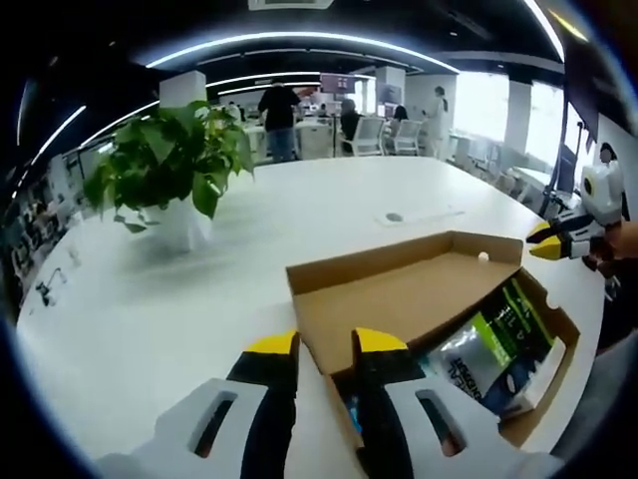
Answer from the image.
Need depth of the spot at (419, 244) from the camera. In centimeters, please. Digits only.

31.9

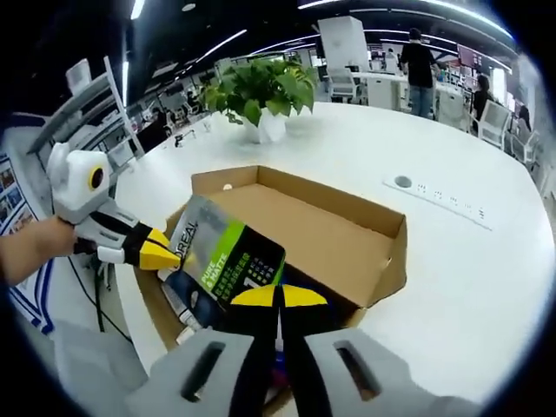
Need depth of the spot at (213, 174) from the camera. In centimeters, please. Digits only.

31.0

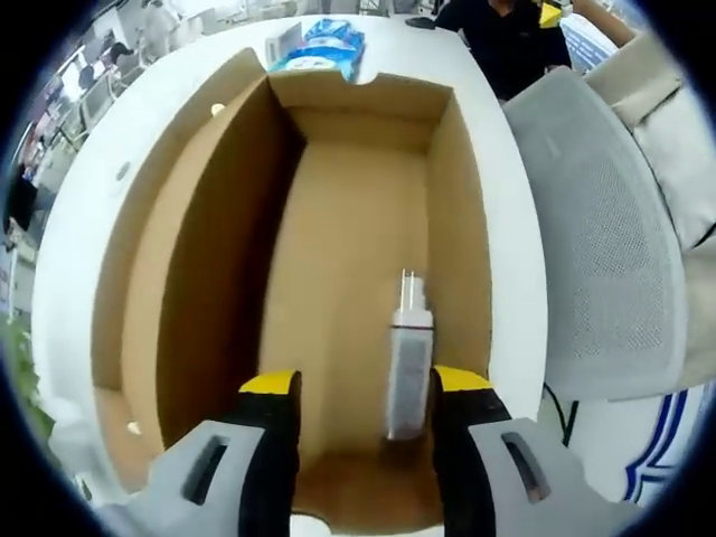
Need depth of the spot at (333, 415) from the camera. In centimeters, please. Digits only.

14.9

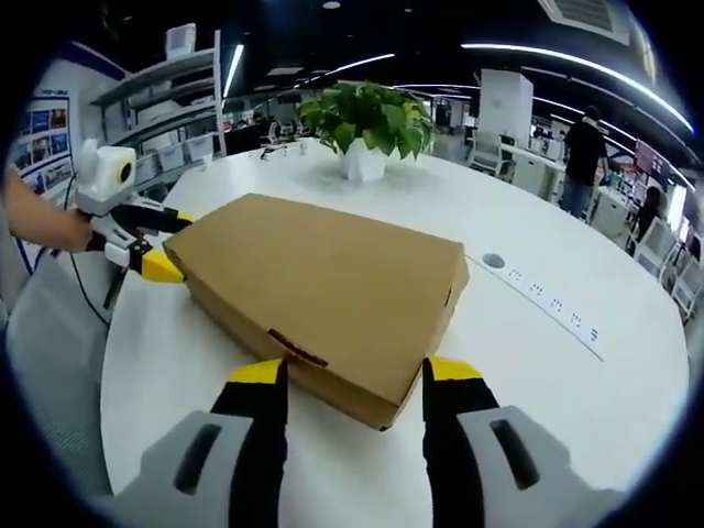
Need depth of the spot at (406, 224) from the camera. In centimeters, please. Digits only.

41.5

